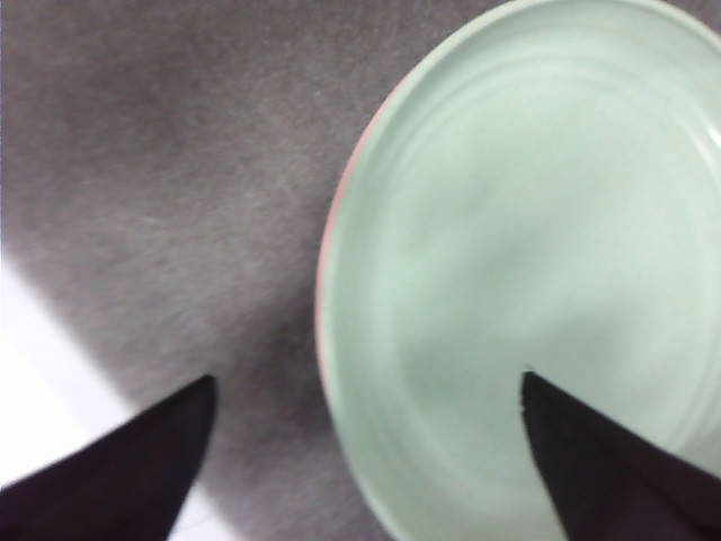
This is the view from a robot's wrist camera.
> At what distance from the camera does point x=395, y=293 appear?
Roughly 17.9 cm.
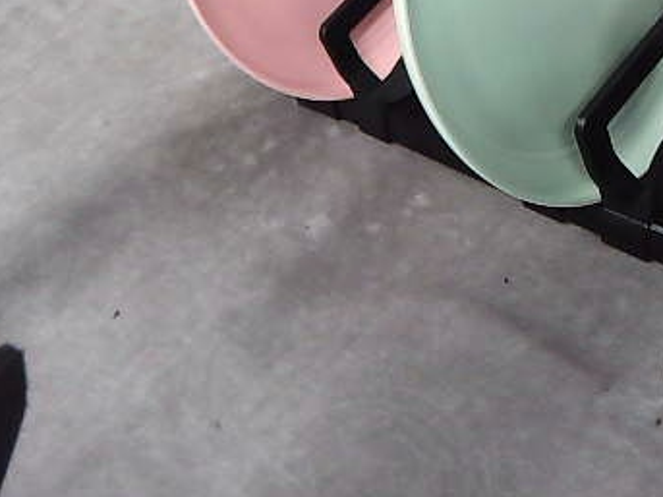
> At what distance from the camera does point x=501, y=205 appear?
Roughly 45.2 cm.
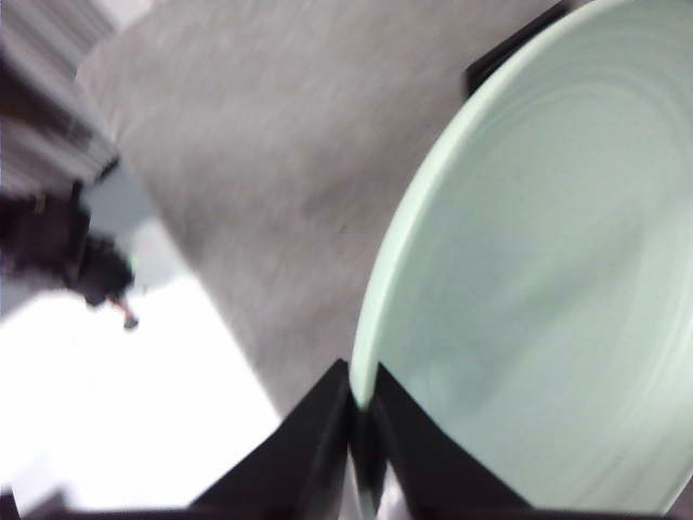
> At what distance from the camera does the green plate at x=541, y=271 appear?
Roughly 13.9 cm.
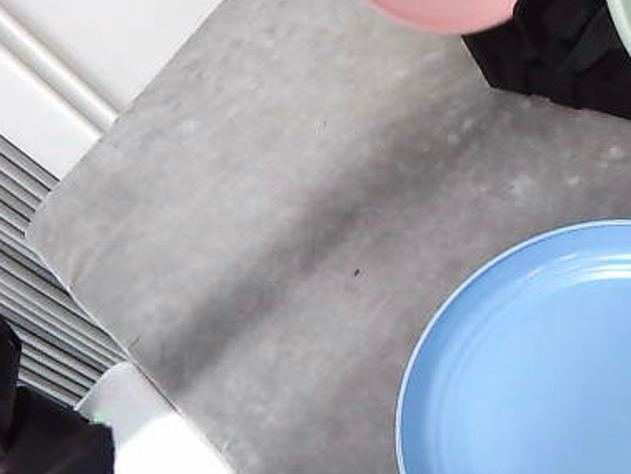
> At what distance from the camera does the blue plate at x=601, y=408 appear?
Roughly 35.7 cm.
